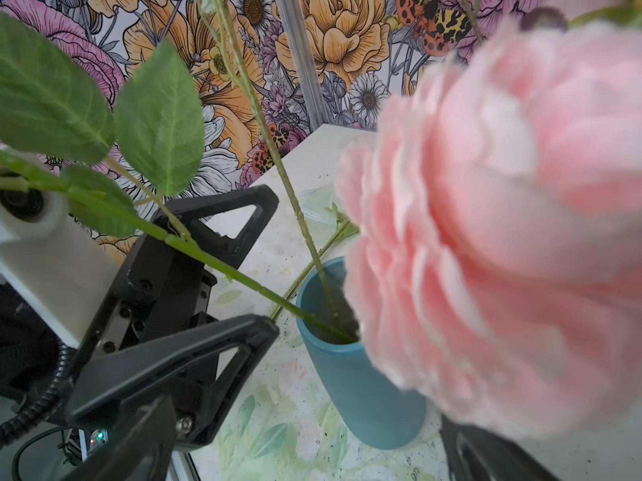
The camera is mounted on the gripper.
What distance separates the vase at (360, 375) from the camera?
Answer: ~17.2 cm.
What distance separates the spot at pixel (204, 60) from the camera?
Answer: ~62.0 cm.
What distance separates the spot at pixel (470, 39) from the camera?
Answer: ~50.6 cm.
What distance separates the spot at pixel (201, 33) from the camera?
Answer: ~60.0 cm.
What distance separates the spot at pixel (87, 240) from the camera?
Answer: ~13.8 cm.
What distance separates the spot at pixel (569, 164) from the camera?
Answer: ~5.1 cm.
